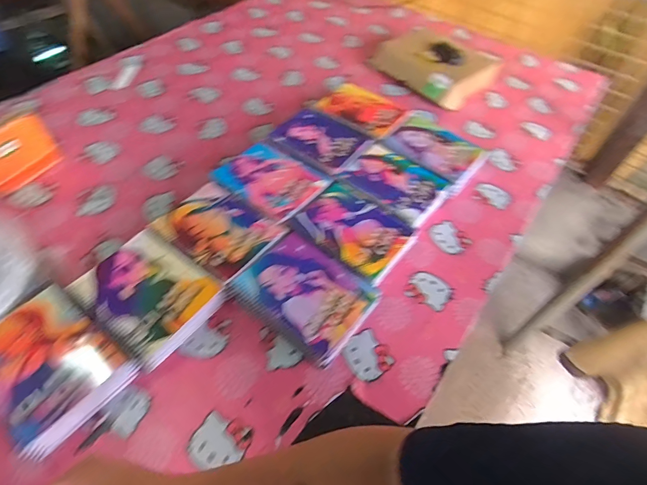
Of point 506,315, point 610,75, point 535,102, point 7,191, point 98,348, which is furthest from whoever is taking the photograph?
point 506,315

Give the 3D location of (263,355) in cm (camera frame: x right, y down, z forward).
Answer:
(-9.7, 18.3, 62.5)

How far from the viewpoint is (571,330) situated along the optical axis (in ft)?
5.951

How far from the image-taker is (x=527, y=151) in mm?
1043

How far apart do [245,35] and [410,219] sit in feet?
3.264

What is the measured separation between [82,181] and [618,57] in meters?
1.864

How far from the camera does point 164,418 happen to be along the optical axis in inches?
22.10

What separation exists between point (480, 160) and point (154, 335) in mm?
800

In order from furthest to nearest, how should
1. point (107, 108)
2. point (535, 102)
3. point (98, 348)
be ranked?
point (535, 102), point (107, 108), point (98, 348)

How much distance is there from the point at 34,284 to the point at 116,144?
1.451ft

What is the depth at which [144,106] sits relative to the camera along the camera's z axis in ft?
3.468

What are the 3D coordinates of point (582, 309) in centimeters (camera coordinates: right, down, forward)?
(122.9, 31.9, 183.2)

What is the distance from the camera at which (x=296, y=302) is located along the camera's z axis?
2.047ft

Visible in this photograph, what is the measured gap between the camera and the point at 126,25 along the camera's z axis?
2.246 m

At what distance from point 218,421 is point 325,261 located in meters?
0.301

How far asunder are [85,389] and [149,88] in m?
0.863

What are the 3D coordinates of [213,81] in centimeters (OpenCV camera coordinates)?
(-33.6, -49.2, 117.8)

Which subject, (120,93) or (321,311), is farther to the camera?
(120,93)

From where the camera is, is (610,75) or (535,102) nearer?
(535,102)

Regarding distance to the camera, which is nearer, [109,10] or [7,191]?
[7,191]

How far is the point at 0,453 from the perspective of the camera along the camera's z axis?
0.521m

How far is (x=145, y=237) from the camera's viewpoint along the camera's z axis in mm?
692

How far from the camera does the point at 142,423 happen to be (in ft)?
1.813
